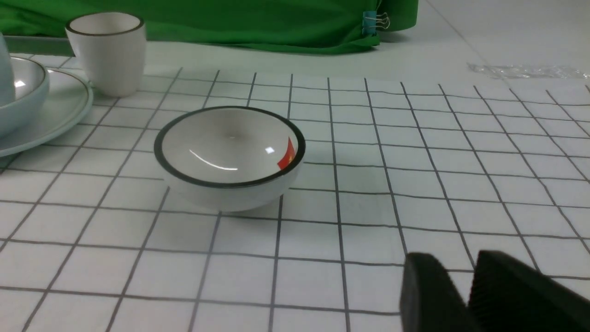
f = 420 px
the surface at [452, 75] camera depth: 59 cm
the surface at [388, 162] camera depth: 41 cm
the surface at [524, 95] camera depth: 55 cm
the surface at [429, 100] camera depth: 52 cm
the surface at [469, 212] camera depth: 35 cm
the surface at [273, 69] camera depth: 56 cm
